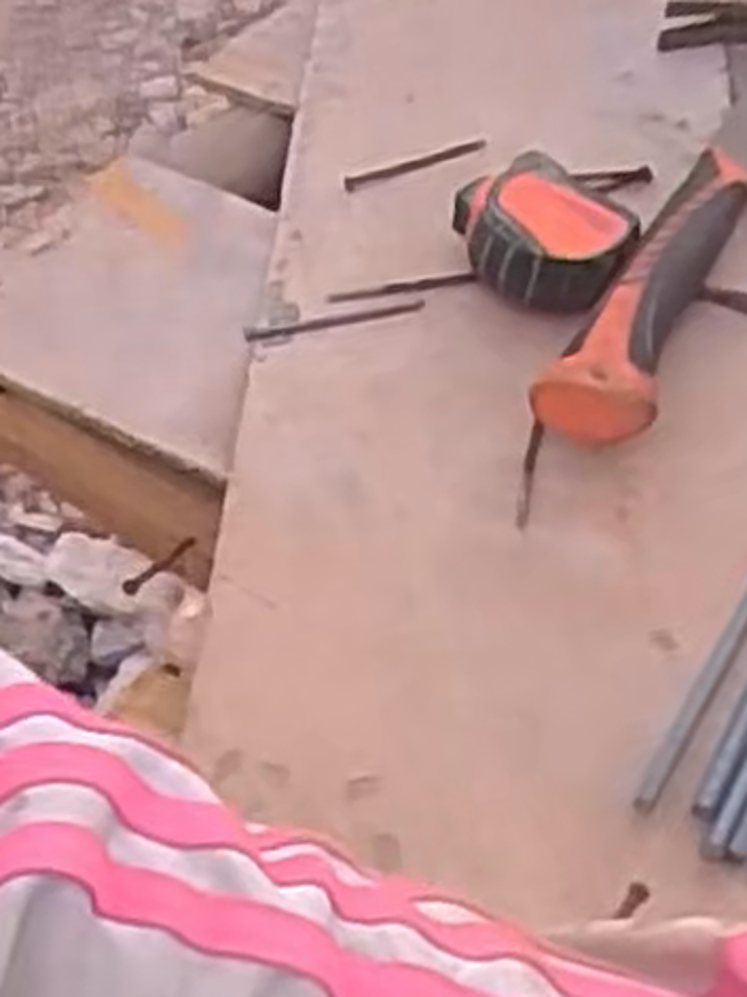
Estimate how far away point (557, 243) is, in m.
0.630
